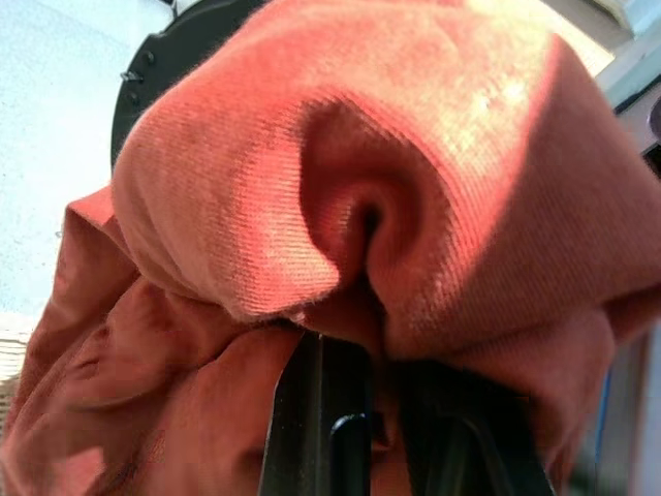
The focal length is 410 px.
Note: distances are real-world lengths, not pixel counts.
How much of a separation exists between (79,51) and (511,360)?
1.293 meters

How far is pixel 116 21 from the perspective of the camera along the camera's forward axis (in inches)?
48.38

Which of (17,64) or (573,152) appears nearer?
(573,152)

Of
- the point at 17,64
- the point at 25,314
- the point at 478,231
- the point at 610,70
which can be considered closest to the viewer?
the point at 478,231

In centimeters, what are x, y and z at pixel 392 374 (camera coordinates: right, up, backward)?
(1.3, -2.5, -8.2)

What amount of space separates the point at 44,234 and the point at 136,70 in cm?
42.1

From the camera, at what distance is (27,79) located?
2.845 feet

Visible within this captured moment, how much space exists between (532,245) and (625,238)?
1.5 centimetres

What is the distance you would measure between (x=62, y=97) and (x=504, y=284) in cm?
110.6

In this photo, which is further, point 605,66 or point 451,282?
point 605,66

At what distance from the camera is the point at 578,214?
6.3 cm

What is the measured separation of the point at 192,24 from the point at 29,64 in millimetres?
776

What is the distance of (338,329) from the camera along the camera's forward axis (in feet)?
0.257

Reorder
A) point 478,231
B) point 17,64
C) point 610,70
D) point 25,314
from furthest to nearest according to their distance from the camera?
1. point 17,64
2. point 25,314
3. point 610,70
4. point 478,231

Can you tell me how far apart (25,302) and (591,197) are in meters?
0.762

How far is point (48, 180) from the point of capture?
0.759 m

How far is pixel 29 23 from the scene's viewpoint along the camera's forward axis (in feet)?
3.197

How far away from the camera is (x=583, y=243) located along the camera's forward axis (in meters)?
0.063

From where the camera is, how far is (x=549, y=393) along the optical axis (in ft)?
0.223

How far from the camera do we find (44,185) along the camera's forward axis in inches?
29.46

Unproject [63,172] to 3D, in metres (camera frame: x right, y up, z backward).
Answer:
(-0.523, 0.157, -0.791)

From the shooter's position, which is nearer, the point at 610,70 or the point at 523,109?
the point at 523,109

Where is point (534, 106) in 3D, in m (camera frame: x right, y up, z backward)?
(0.032, 0.023, -0.063)
